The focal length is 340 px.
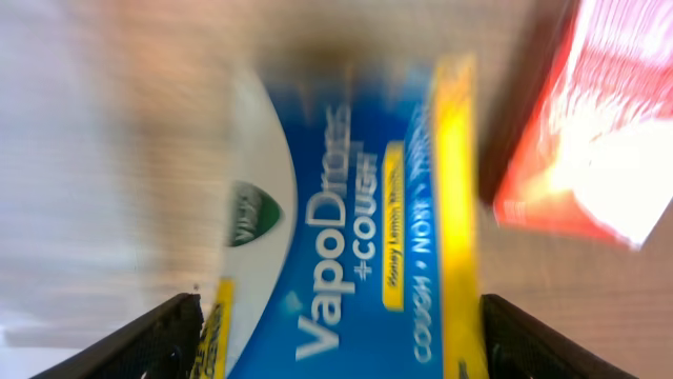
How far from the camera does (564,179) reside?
151mm

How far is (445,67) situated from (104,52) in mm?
136

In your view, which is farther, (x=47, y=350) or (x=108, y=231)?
(x=47, y=350)

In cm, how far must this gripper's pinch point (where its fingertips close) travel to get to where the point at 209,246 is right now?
10.2

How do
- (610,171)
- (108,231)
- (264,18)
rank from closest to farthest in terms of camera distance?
(264,18) → (610,171) → (108,231)

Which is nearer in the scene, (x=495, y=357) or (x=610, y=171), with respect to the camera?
(x=495, y=357)

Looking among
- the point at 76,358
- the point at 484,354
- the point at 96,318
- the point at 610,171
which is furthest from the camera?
the point at 96,318

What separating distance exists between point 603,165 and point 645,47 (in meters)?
0.048

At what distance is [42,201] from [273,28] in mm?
140

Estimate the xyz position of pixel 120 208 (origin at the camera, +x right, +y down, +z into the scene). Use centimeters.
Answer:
(-10.4, 1.0, 16.6)

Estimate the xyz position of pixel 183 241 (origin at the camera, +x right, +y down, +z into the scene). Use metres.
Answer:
(-0.077, 0.027, 0.174)

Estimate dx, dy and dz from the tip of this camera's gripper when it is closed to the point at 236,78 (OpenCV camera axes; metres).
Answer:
(-0.039, -0.079, 0.043)

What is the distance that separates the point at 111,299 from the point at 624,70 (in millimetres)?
269

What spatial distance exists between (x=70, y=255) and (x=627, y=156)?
0.890 ft

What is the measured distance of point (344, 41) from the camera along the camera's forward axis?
132 millimetres

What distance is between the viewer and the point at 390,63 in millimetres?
136

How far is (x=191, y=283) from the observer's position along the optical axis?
0.186m

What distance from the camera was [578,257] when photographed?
178 millimetres

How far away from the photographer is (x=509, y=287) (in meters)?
0.187

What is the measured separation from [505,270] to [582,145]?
0.073 meters

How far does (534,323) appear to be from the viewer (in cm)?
7.3

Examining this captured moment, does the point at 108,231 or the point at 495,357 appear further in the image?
the point at 108,231

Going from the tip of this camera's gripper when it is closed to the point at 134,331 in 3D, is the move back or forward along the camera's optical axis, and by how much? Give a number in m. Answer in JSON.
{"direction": "back", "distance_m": 0.025}

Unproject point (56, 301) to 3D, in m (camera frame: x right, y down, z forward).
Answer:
(-0.157, 0.064, 0.191)

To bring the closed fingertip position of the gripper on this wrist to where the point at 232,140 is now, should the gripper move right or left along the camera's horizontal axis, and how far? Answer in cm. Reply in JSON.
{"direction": "left", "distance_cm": 4.4}

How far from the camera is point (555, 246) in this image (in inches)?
6.87

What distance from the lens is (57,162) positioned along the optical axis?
6.07 inches
